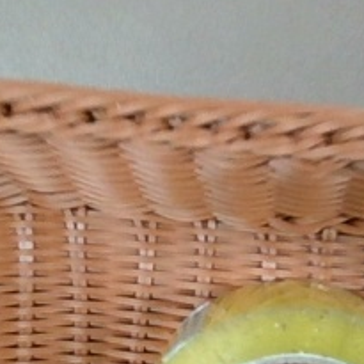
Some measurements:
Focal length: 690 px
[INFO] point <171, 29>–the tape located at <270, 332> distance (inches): 4.9
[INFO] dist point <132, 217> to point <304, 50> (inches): 3.6
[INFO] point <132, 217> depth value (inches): 10.4
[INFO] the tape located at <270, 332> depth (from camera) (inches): 8.1
